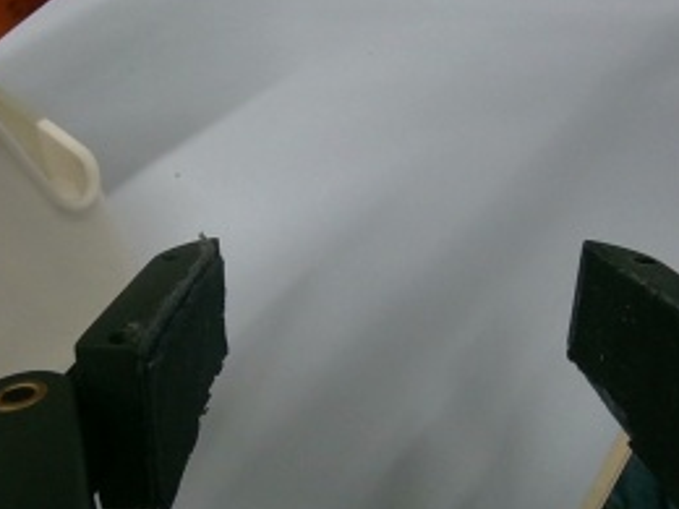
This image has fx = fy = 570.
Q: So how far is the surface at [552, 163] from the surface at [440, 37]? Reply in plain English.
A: The direct distance between the surface at [552, 163] and the surface at [440, 37] works out to 0.093 metres.
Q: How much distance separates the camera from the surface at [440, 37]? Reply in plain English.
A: In camera coordinates, the surface at [440, 37] has a depth of 0.262 metres.
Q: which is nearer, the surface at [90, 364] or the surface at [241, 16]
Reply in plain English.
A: Looking at the surface at [90, 364] and the surface at [241, 16], the camera sits closer to the surface at [90, 364].
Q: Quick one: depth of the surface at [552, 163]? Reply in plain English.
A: The distance between the lens and the surface at [552, 163] is 0.207 metres.
